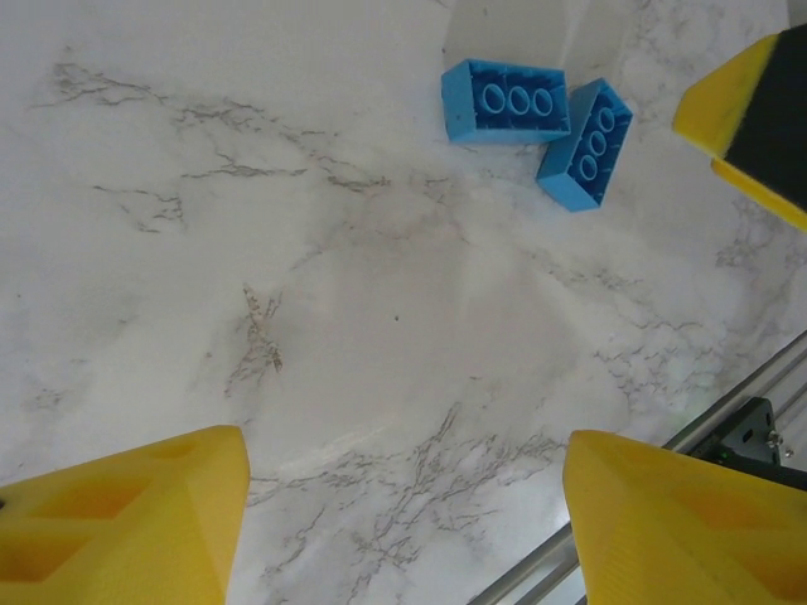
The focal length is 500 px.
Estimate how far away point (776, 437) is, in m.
0.395
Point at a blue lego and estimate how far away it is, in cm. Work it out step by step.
Location: (506, 103)
Opposite edges: (505, 63), (505, 143)
Span in pixels = 143 - 63 = 80 px
Actual span ≈ 3.5 cm
Depth = focal length · actual span / span in pixels = 500 · 3.5 / 80 = 21.9 cm
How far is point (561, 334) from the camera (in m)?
0.278
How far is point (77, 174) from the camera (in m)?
0.159
